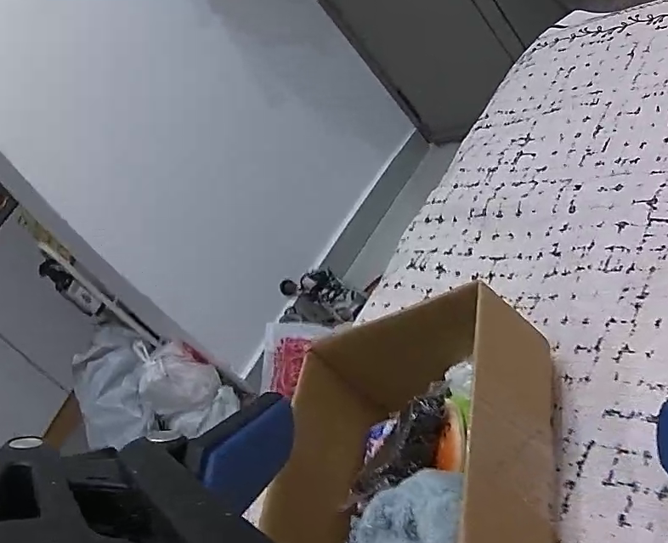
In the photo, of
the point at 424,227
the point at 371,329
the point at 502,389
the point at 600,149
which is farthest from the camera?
the point at 424,227

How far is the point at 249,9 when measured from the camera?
151.4 centimetres

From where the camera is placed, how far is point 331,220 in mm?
1666

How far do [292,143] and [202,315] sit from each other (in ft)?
1.60

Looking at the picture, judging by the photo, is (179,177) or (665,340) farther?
(179,177)

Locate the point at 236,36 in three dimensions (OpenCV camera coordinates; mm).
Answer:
(-261, -574, 1502)

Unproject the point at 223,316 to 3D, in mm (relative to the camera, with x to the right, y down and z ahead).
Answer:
(-266, 106, 1499)

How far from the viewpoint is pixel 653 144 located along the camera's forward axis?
18.42 inches

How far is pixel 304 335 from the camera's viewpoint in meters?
1.34

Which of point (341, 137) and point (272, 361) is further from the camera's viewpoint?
point (341, 137)

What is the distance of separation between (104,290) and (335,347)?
4.242ft

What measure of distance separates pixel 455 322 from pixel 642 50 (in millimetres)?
389

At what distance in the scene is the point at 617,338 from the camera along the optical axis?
368 mm

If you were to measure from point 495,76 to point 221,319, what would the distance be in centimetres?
89.8

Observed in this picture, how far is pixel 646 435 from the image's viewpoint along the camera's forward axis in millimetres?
315

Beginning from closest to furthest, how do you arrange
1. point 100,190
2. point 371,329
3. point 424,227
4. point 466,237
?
point 371,329
point 466,237
point 424,227
point 100,190

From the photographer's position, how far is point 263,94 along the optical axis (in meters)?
1.55

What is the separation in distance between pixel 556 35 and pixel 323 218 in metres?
1.00

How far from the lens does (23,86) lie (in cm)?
121.4

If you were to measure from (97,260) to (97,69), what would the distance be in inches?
16.54

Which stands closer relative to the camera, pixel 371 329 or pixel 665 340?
pixel 665 340

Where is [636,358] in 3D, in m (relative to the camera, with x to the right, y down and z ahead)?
(0.180, 0.054, 0.348)

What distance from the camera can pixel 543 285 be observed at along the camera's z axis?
0.45 meters
